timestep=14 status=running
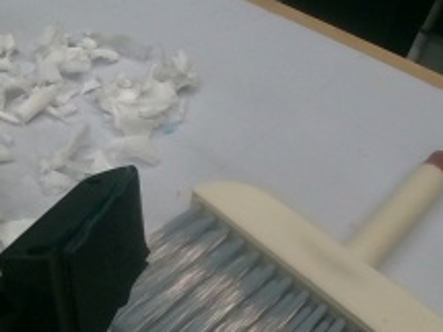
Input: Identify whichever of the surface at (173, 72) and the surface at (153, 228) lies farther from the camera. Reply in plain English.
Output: I think the surface at (173, 72).
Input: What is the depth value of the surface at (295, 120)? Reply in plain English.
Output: Its depth is about 33.7 cm.
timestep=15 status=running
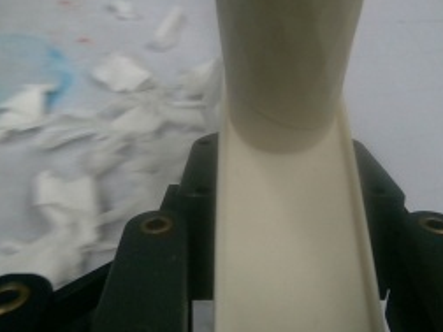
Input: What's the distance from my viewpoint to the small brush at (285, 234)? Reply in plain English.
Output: The depth is 7.6 cm.
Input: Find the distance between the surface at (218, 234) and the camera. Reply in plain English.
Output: Around 7.6 cm.
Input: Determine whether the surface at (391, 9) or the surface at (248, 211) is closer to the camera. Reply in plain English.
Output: The surface at (248, 211) is closer.
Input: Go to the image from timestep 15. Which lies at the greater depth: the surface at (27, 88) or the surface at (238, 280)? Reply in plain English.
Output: The surface at (27, 88) is further.
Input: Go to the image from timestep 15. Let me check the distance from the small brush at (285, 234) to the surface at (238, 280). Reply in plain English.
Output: They're about 1.3 cm apart.
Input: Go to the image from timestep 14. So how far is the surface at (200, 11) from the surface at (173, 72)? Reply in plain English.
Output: Roughly 14.5 cm.
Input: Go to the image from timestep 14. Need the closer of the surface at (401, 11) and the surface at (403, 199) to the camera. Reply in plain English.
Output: The nearer one is the surface at (403, 199).
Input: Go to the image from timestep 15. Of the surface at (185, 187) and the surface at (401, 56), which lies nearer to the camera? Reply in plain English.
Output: the surface at (185, 187)
